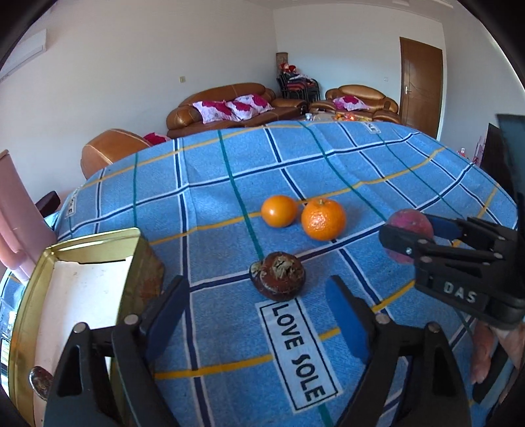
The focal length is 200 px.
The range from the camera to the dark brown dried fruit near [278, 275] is 148 millimeters.
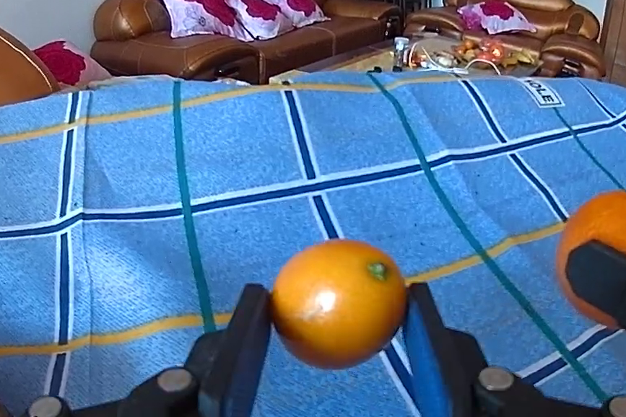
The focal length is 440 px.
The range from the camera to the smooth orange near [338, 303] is 101 millimeters.
